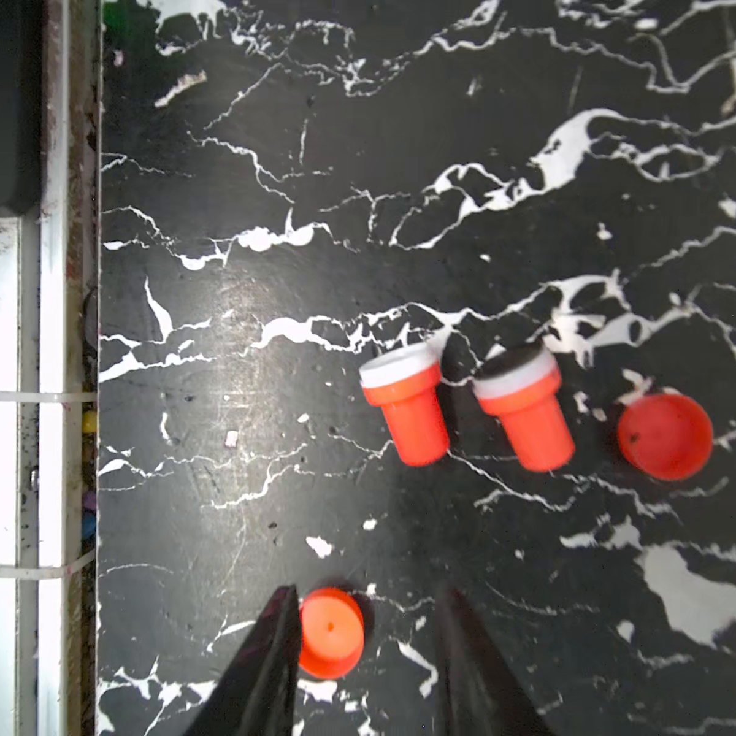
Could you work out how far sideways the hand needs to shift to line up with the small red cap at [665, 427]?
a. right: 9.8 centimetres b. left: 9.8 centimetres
a
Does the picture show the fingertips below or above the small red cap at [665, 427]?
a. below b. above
a
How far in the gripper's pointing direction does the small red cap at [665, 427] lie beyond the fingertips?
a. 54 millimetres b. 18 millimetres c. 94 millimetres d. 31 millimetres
a
